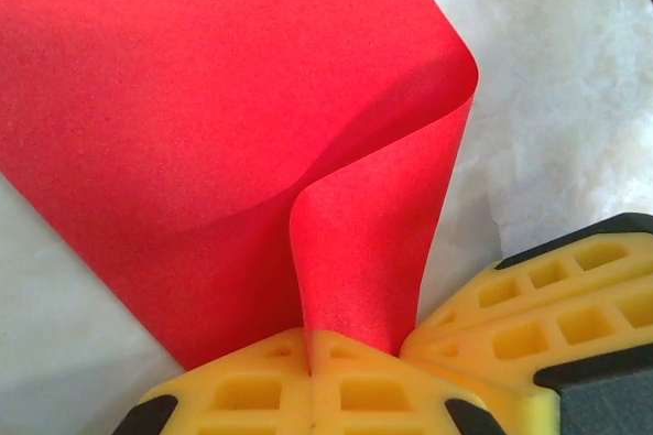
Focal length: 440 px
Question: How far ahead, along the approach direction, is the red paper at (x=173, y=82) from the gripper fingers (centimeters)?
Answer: 0.9 cm in the pointing direction.

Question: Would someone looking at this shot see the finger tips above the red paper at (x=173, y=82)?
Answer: No.

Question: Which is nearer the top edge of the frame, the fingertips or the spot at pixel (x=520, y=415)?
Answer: The fingertips are closer to the top edge than the spot at pixel (x=520, y=415).

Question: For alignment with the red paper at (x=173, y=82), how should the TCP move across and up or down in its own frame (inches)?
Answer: Go 1.0 in left and 2.2 in up.

